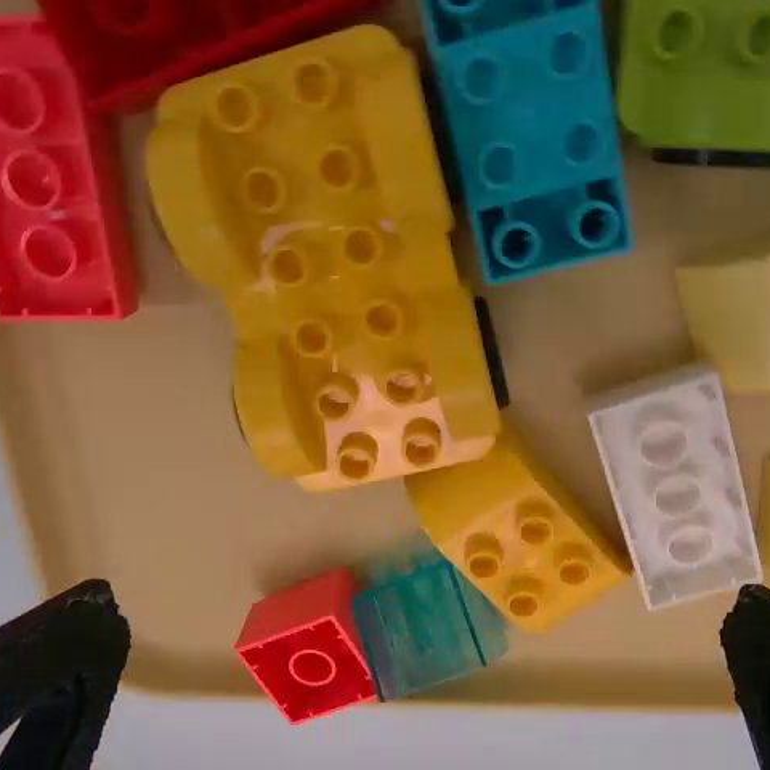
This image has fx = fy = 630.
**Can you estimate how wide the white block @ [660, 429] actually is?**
About 3.2cm.

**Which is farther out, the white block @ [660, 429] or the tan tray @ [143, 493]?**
The tan tray.

